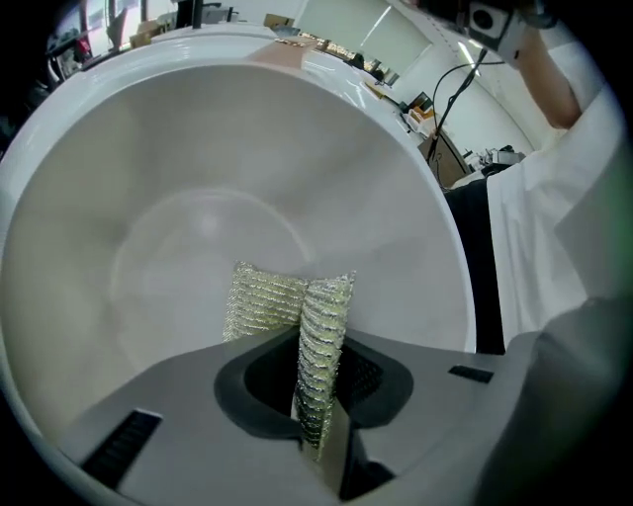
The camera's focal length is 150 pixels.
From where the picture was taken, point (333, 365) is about 3.1 inches away.
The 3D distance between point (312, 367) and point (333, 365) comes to 0.5 inches.
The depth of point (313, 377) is 3.0 inches.
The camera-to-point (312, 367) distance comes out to 3.0 inches.
